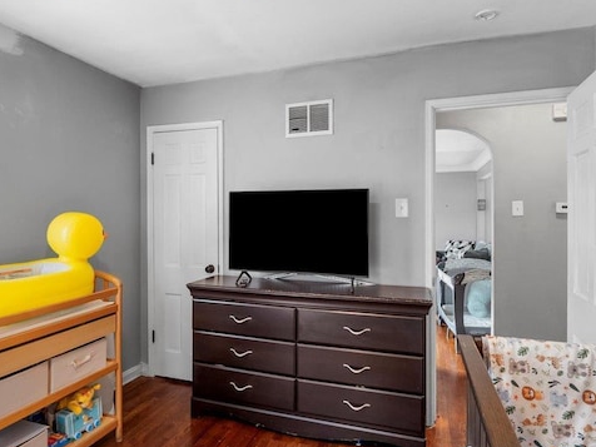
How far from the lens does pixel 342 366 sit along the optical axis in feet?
7.60

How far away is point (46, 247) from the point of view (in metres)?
2.45

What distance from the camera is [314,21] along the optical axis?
226cm

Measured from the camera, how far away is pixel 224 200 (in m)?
3.07

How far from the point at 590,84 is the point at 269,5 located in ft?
5.26

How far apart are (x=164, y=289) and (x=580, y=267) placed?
279 cm

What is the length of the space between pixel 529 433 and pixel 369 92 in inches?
83.5

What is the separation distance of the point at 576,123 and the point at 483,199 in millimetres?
6060

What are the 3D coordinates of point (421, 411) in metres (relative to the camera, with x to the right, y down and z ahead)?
(0.66, 1.01, 2.19)

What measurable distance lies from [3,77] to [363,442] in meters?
2.94

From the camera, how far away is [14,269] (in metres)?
2.06

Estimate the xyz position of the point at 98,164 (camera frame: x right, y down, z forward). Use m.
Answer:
(-1.45, -0.43, 2.85)

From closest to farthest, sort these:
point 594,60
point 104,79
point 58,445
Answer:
point 58,445, point 594,60, point 104,79

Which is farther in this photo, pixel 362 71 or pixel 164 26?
pixel 362 71

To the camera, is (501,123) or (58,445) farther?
(501,123)

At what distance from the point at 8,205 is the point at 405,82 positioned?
2.54 m

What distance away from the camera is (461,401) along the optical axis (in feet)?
9.77

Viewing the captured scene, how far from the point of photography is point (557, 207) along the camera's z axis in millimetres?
3415

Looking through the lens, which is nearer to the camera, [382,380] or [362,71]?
[382,380]

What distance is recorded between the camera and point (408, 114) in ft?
8.83

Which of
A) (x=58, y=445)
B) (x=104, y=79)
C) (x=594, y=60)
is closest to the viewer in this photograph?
(x=58, y=445)

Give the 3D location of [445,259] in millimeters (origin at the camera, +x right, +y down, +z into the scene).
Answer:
(2091, 523, 5873)

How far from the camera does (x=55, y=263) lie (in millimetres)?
2153
